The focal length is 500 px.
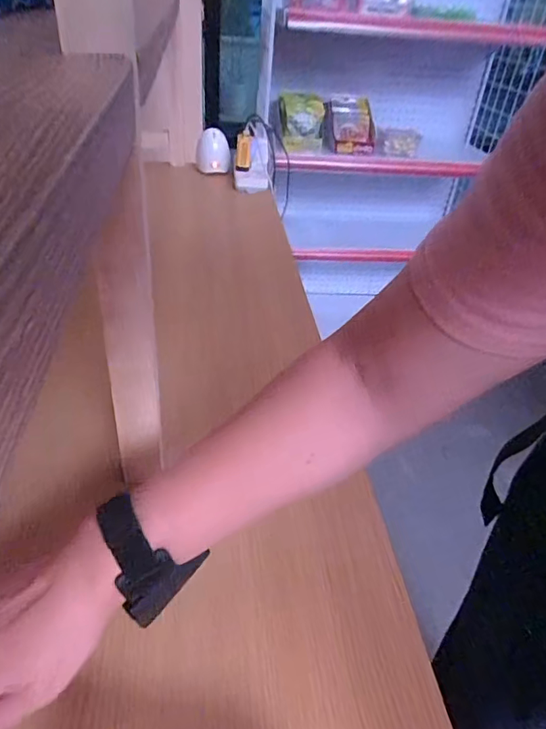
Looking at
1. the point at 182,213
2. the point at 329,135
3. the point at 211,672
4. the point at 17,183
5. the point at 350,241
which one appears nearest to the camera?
the point at 17,183

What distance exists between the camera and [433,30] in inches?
52.96

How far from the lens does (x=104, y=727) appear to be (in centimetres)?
30.4

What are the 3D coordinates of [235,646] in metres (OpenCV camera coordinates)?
(-0.027, 0.206, 0.359)

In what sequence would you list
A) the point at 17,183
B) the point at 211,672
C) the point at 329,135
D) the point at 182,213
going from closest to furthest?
1. the point at 17,183
2. the point at 211,672
3. the point at 182,213
4. the point at 329,135

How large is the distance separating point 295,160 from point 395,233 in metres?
0.55

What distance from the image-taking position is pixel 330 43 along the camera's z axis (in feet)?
4.02

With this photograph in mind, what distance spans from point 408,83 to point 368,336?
136.6cm

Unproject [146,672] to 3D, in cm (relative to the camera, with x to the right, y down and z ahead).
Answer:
(-8.6, 21.0, 33.3)

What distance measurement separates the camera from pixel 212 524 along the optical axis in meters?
0.31

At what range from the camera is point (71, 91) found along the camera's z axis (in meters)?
0.27

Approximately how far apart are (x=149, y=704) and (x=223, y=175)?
1.08 m

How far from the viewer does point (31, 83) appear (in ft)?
0.86

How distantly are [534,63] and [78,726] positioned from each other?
1694 millimetres

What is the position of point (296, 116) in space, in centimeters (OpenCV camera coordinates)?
(6.2, -65.4, 132.1)

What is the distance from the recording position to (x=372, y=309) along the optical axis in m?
0.33

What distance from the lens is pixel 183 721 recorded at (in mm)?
318

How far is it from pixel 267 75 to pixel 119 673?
1310mm

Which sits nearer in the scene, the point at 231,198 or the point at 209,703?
the point at 209,703

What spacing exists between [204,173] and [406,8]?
664 millimetres

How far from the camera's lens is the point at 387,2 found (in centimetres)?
121.4

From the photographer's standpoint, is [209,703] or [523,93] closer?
[209,703]

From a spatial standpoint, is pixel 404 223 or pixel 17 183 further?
pixel 404 223
